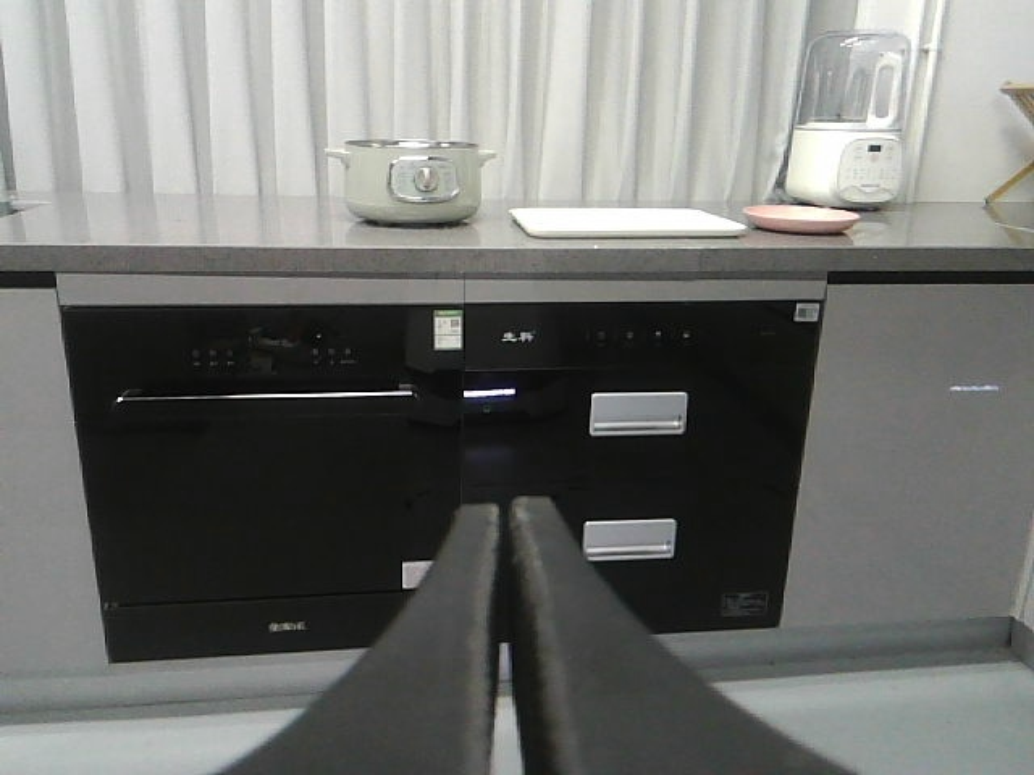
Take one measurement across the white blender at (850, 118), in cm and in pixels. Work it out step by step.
Actual size ≈ 21.2 cm
Opposite edges: (797, 116), (900, 121)
Size in the image = sqrt((900 - 797)^2 + (121 - 116)^2) = 103 px
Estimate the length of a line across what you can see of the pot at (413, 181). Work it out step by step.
Actual size ≈ 23.0 cm
Opposite edges: (346, 181), (480, 181)
Size in the image = 480 - 346 = 134 px
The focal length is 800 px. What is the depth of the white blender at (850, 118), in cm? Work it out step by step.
Distance from the camera = focal length * actual size / size in the image = 800 * 21.2 / 103 = 164.7 cm
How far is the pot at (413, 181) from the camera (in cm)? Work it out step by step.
Distance from the camera = focal length * actual size / size in the image = 800 * 23.0 / 134 = 137.3 cm
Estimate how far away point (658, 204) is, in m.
1.811
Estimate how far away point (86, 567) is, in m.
1.276
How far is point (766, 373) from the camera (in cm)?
132.6
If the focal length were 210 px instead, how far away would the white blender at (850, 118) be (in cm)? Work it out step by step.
Distance from the camera = focal length * actual size / size in the image = 210 * 21.2 / 103 = 43.2 cm
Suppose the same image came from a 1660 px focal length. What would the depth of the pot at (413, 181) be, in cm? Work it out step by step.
Distance from the camera = focal length * actual size / size in the image = 1660 * 23.0 / 134 = 284.9 cm
